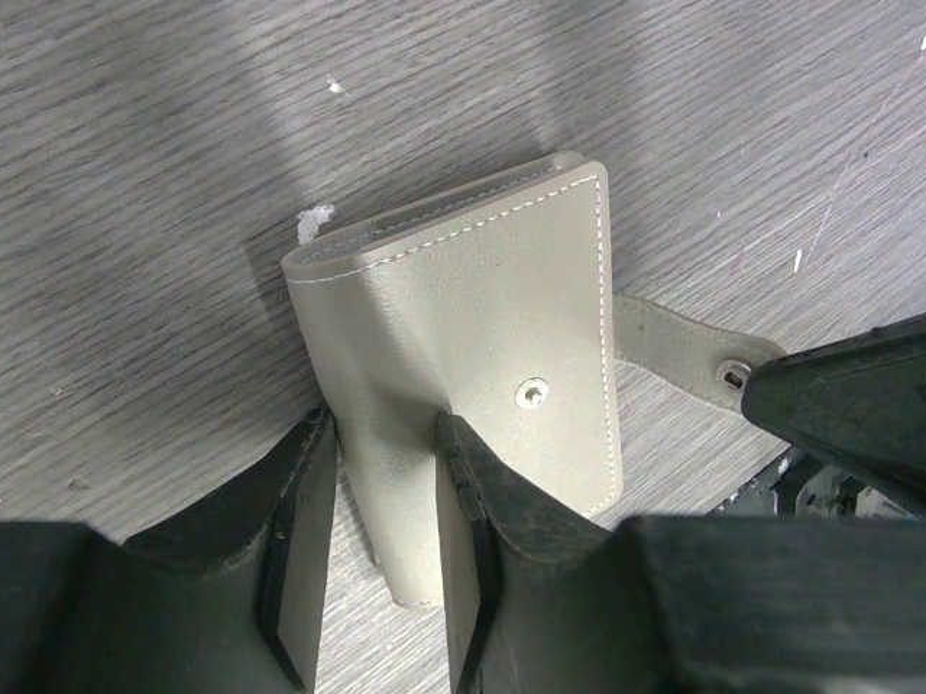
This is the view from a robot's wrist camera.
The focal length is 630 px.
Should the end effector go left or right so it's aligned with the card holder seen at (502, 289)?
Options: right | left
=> right
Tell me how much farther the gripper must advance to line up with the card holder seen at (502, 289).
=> 1.6 centimetres
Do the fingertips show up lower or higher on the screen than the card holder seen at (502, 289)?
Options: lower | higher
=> lower
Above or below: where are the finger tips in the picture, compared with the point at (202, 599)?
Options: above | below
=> above
